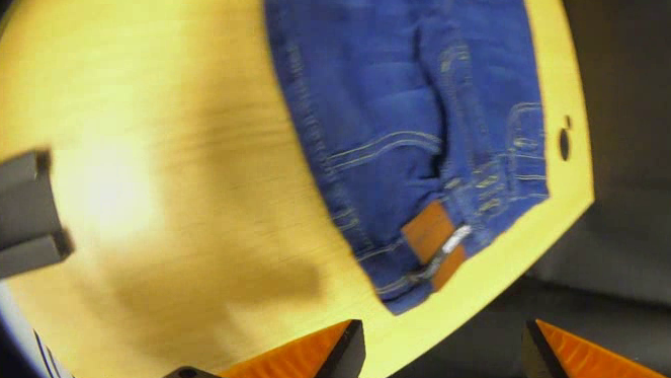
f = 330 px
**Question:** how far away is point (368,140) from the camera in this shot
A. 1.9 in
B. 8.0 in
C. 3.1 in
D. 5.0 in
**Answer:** B

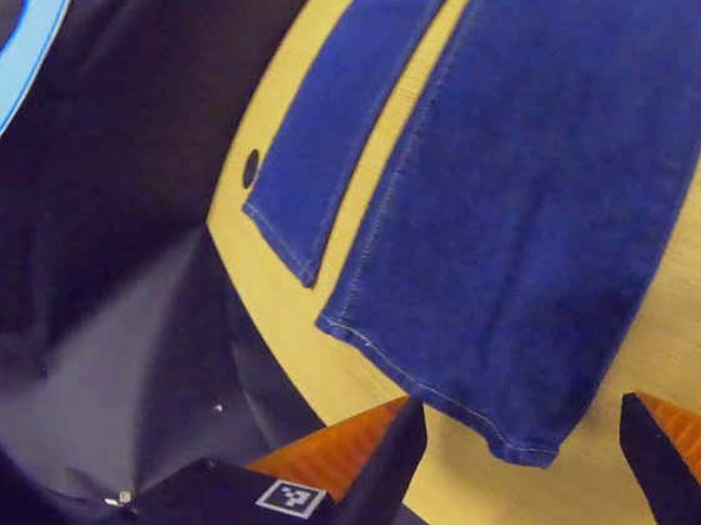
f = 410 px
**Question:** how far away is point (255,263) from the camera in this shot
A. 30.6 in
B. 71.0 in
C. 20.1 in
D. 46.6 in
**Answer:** C

